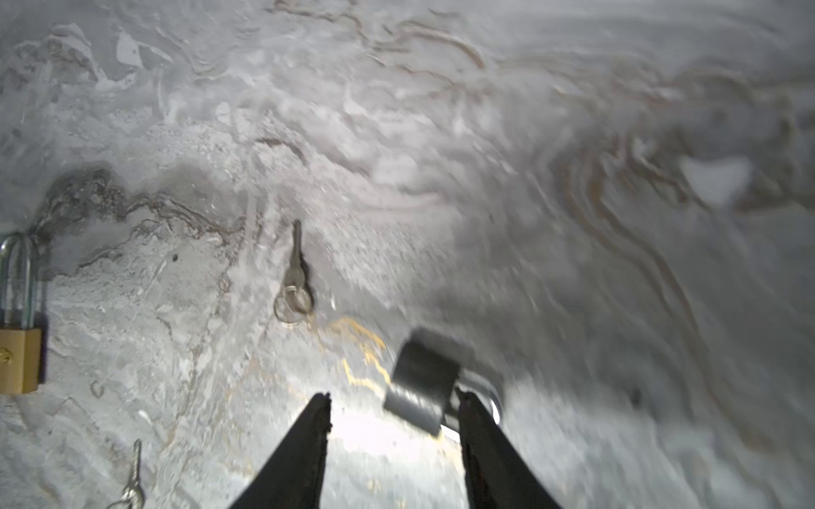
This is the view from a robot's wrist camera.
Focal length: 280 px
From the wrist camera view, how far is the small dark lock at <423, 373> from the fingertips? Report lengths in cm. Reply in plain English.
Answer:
The distance separating the small dark lock at <423, 373> from the fingertips is 4.1 centimetres.
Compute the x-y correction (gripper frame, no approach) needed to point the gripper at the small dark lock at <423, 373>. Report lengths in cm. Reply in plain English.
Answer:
Aligning the claw with the small dark lock at <423, 373> in the tool frame takes 1.6 centimetres to the right and 2.1 centimetres down.
